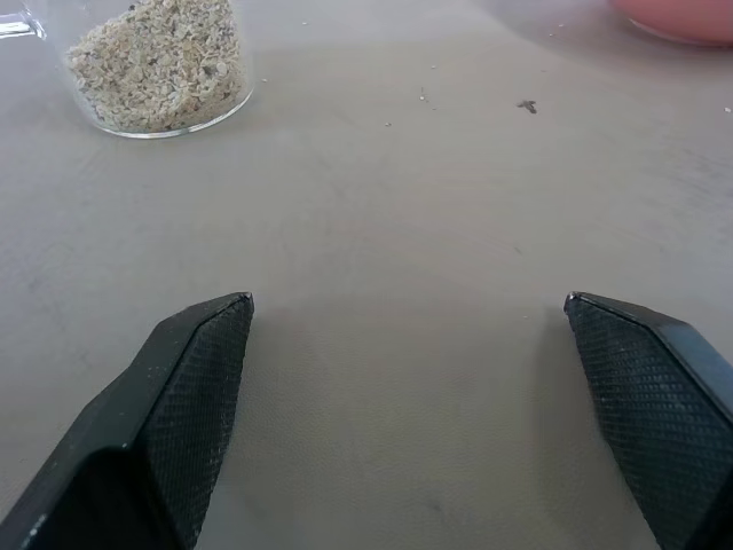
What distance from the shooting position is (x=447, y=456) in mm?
86

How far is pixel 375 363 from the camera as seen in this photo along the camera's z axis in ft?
0.32

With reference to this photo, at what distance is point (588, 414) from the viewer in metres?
0.09

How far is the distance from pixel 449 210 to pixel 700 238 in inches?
2.64

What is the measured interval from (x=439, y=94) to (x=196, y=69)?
8.6 centimetres

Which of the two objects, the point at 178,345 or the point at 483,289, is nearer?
the point at 178,345

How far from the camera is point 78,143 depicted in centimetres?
15.7

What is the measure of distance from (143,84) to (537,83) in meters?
0.14

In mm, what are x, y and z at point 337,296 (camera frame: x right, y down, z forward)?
(-7, 5, 110)

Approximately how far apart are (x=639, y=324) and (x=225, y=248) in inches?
3.78

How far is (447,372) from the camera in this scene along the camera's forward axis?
0.10 metres

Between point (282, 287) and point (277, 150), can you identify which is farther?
point (277, 150)

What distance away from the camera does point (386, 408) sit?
0.09m

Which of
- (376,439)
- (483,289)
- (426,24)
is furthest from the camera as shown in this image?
(426,24)

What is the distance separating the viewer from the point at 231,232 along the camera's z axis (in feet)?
0.41

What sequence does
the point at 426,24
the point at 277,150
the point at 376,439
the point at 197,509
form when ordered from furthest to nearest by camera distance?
the point at 426,24 > the point at 277,150 > the point at 376,439 > the point at 197,509

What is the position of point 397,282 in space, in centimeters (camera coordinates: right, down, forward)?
(0.7, 0.2, 11.2)

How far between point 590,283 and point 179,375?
0.312 ft

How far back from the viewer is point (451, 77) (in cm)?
17.8

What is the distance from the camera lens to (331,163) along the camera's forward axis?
143 millimetres

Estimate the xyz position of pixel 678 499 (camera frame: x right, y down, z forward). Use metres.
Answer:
(0.044, 0.032, 0.064)

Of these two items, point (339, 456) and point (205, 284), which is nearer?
point (339, 456)

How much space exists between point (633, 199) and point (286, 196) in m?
0.10
